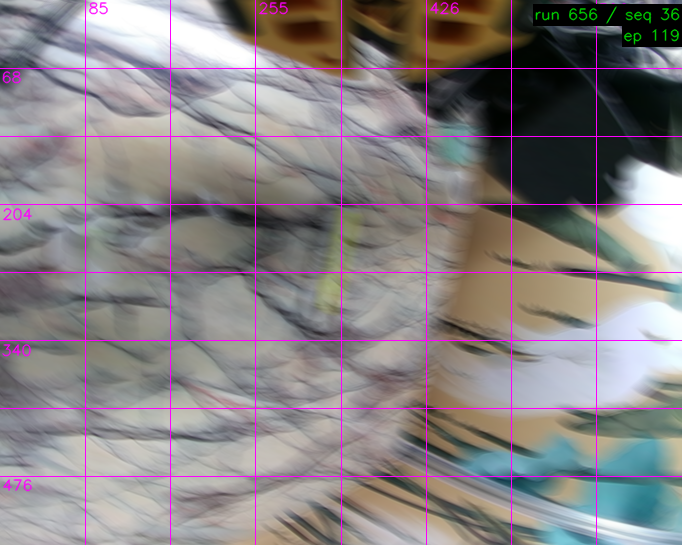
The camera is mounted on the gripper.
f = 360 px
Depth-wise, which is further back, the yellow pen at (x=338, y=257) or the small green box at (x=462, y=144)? the small green box
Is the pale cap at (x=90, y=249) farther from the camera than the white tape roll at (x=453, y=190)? no
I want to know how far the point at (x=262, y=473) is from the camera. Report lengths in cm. 38.2 cm
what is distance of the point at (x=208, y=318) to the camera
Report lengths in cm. 29.2 cm
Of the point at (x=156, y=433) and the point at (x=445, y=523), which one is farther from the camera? the point at (x=445, y=523)
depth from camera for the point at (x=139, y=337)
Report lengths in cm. 23.8 cm
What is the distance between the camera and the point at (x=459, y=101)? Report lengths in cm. 15.4 cm
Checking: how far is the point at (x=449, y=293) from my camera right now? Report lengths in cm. 75.3 cm
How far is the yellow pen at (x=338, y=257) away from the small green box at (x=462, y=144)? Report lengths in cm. 30.1 cm
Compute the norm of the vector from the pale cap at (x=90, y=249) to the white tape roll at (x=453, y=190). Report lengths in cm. 48.9 cm
